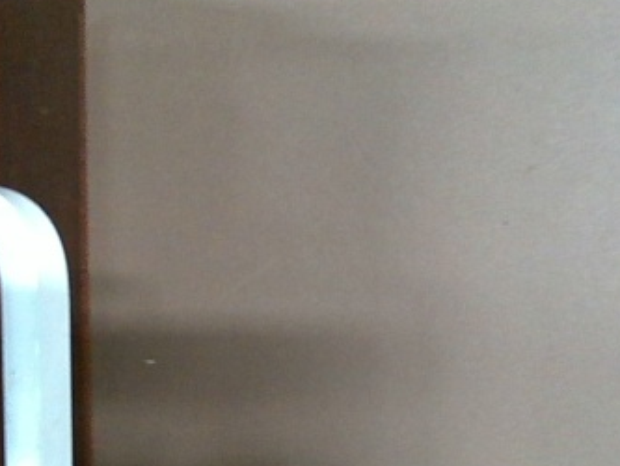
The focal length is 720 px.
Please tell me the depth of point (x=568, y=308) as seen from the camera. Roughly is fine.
251 millimetres.
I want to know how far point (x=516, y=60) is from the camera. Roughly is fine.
258 millimetres.
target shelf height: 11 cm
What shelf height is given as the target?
The target shelf height is 11 cm.
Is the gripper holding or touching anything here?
Nothing that can be seen
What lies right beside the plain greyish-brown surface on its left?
A dark brown strip runs along the left side of the greyish-brown surface.
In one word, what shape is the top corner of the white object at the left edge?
Rounded
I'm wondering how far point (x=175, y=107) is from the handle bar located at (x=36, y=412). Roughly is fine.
180 millimetres.
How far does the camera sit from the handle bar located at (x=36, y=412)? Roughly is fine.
122 millimetres.
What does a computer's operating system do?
It manages the computer's hardware and lets other programs run on it.
